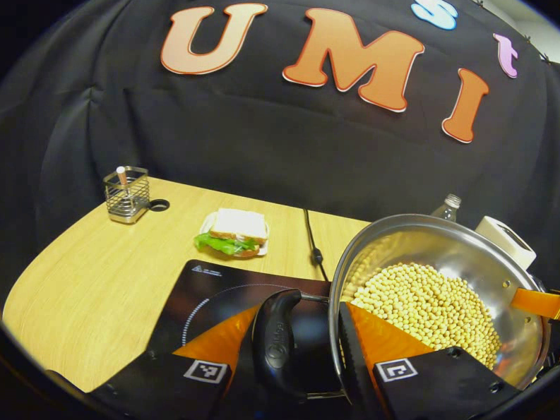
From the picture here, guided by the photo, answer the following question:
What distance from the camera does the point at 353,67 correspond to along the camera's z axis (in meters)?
0.476

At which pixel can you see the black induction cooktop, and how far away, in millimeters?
(203, 290), 283 millimeters

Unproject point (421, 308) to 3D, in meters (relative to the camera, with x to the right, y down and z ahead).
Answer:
(0.129, 0.107, 0.161)

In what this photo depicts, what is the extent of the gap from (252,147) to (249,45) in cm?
35.7

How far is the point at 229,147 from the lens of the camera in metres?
0.630

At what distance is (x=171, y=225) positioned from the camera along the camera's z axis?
0.473 m

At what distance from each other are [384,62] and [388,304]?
2.181 ft

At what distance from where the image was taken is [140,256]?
361 millimetres

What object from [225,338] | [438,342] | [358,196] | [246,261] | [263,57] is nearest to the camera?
[225,338]

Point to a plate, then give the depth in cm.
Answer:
[263,250], 44.7 cm

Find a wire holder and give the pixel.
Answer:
[126,194]

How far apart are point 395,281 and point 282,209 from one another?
0.472m

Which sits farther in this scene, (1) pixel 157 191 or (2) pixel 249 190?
(2) pixel 249 190

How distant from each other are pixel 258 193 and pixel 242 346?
0.630m

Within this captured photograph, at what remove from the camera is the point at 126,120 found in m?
0.604

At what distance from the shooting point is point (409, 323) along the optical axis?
0.486 feet

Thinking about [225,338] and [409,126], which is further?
[409,126]

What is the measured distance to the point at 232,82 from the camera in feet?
1.746

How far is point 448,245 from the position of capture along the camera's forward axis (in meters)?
0.199

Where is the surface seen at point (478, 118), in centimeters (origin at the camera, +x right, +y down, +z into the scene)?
(67.8, -35.9, 48.9)

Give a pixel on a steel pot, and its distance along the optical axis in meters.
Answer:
(447, 258), 0.202 meters

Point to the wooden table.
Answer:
[87,287]
